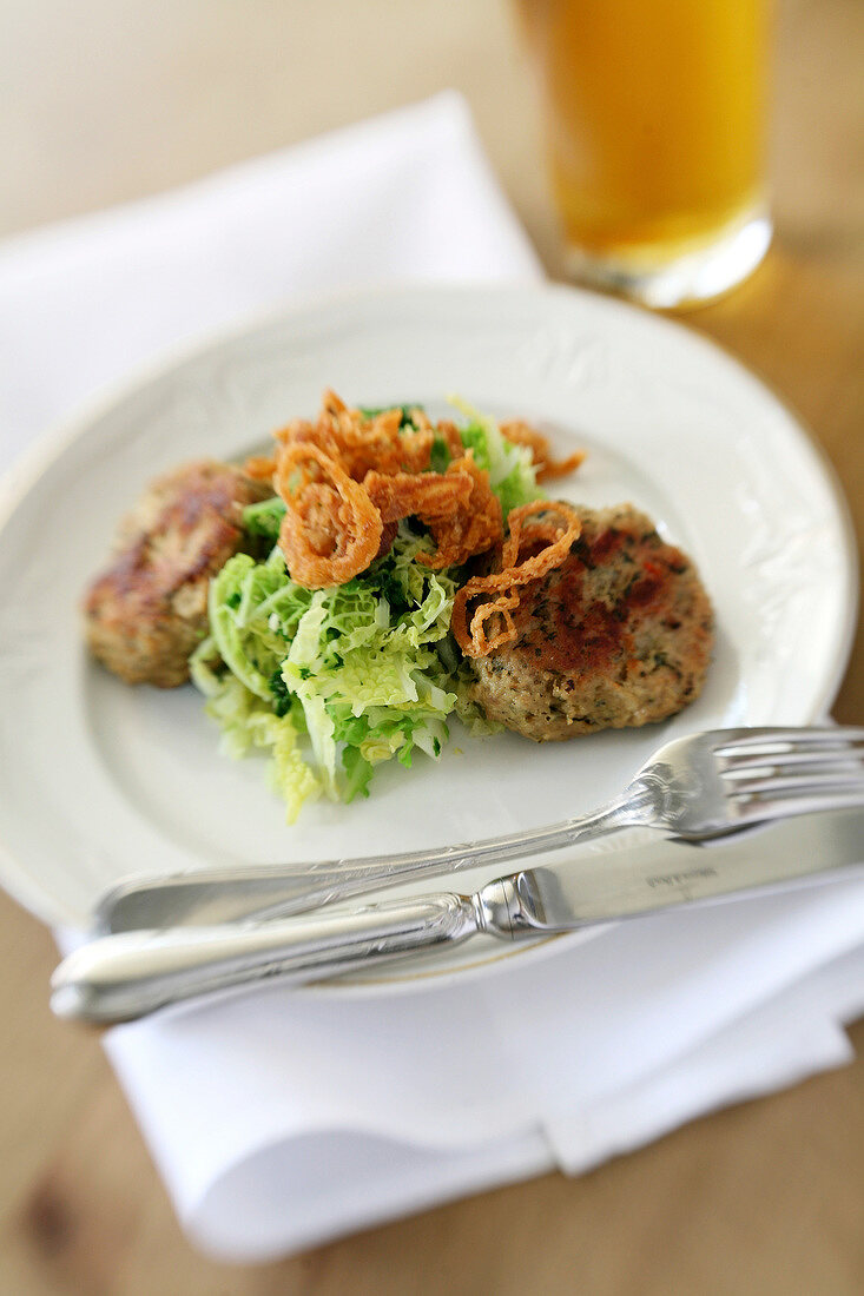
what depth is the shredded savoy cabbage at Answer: Approx. 45.6 centimetres.
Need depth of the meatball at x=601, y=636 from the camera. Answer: Approx. 44.7 centimetres.
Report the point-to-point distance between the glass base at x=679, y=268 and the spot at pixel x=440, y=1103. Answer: Approx. 29.8 centimetres.
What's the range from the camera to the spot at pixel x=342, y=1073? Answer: Approx. 42.1 centimetres.
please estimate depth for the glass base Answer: Approx. 57.3 centimetres.
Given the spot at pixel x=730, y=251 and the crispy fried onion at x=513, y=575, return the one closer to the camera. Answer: The crispy fried onion at x=513, y=575.
